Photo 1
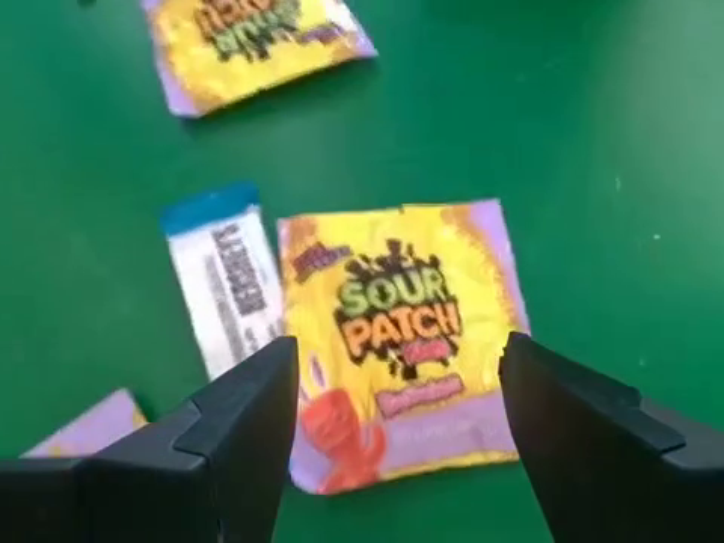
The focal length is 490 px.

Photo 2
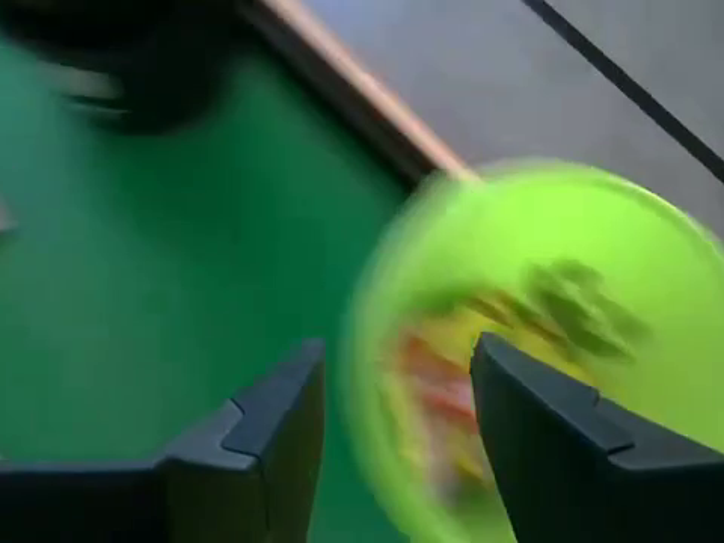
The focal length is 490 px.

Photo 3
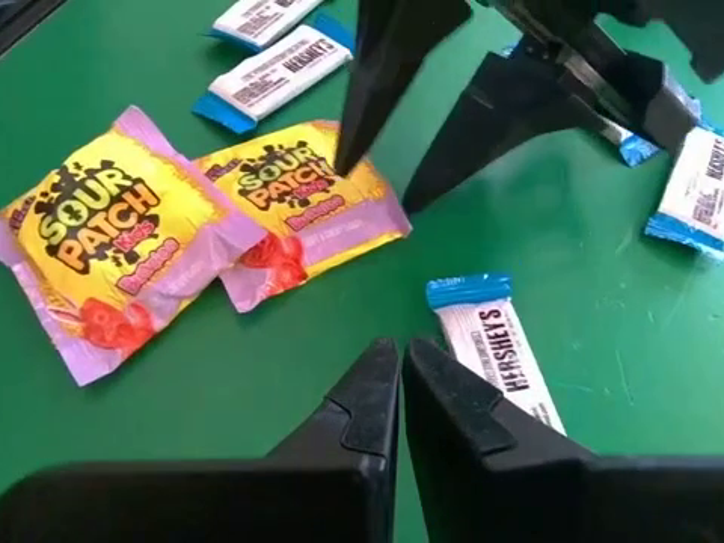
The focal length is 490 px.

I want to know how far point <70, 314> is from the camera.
~159 mm
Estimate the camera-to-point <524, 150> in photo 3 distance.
~240 mm
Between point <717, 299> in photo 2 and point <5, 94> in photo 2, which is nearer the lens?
point <717, 299> in photo 2
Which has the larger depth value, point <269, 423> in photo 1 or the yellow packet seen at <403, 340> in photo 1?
the yellow packet seen at <403, 340> in photo 1
